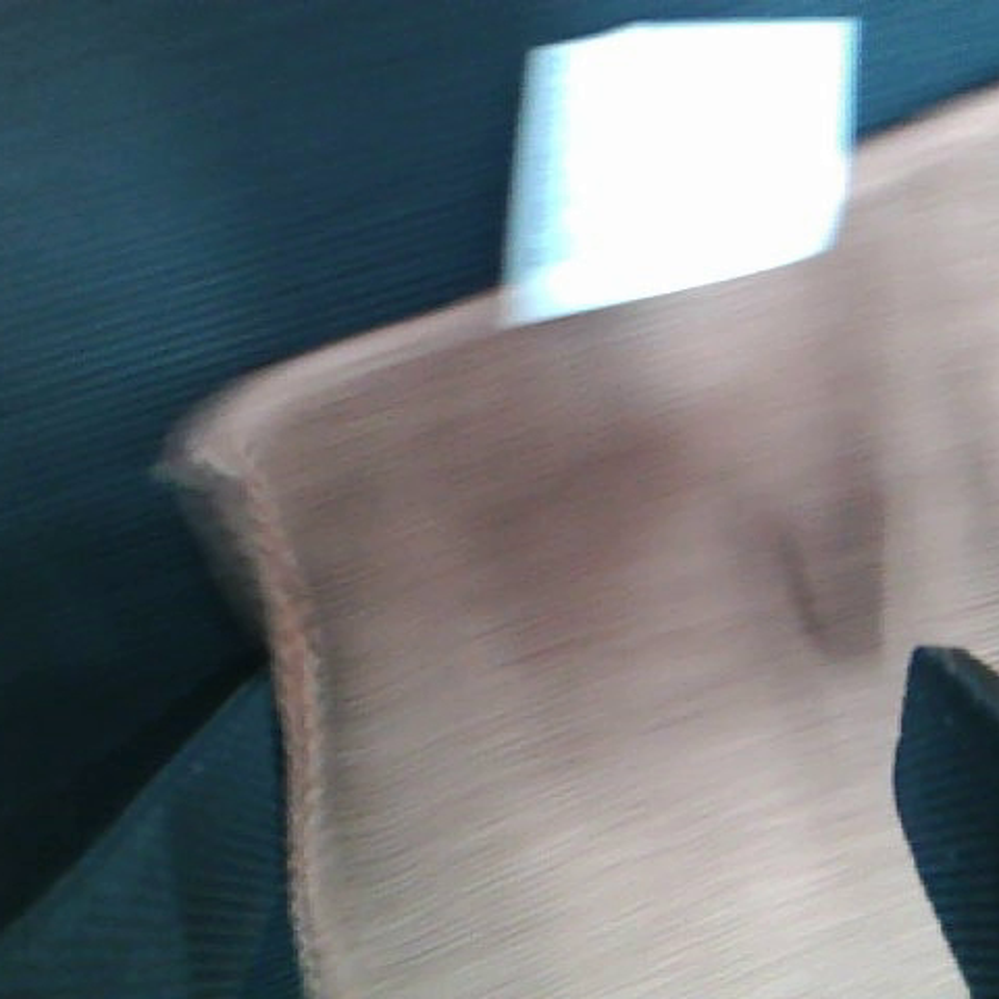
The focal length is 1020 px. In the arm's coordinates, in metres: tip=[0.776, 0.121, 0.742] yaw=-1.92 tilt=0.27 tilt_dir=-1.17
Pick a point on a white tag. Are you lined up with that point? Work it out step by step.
White tag: at (683, 150)
Spot straight below the gripper: (581, 690)
Gap right in the picture ~ 0.012 m
Gap up in the picture ~ 0.067 m
Picture right, in the arm's axes = (cos(yaw), sin(yaw)) = (cos(-1.92), sin(-1.92)) = (-0.342, -0.940)
Picture up, in the arm's axes = (-sin(yaw), cos(yaw)) = (0.940, -0.342)
Move = gap right * picture right + gap up * picture up = 0.012 * (-0.342, -0.940) + 0.067 * (0.940, -0.342) = (0.059, -0.034) m
New position = tip + move = (0.776, 0.121) + (0.059, -0.034) = (0.835, 0.087) m
Distance to move = sqrt(0.059**2 + (-0.034)**2) = 0.068 m
Lined up (within 0.02 m)? 0.068 >= 0.02, so no
